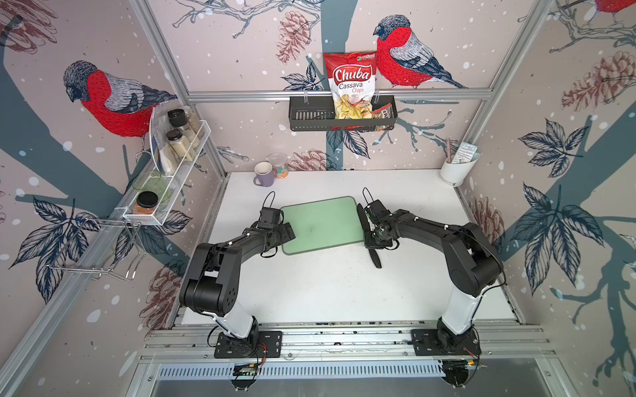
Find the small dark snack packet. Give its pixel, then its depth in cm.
(386, 112), 87.0 cm
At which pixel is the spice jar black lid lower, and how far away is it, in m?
(177, 141), 0.765 m
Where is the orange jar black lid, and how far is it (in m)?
(146, 201), 0.605 m
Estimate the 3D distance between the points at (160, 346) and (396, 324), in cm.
75.7
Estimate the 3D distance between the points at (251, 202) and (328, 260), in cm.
45.0
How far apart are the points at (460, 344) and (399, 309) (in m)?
0.193
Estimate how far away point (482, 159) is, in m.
1.049
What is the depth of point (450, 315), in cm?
62.4
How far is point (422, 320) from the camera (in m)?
0.807
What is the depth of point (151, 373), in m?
0.707
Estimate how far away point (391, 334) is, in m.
0.777
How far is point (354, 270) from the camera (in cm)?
90.4
